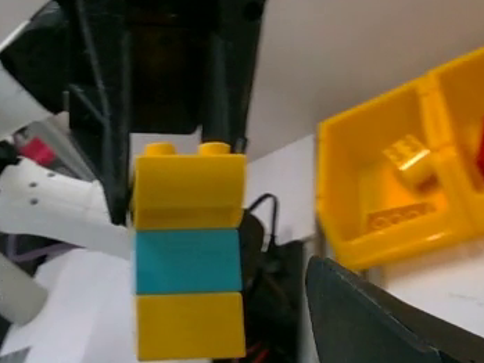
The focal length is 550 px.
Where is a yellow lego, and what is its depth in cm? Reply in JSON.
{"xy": [178, 326], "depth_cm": 15.9}
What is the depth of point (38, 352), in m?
0.843
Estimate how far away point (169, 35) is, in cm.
23.4
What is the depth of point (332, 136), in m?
0.595
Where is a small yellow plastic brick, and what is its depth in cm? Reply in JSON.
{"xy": [409, 157], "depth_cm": 53.4}
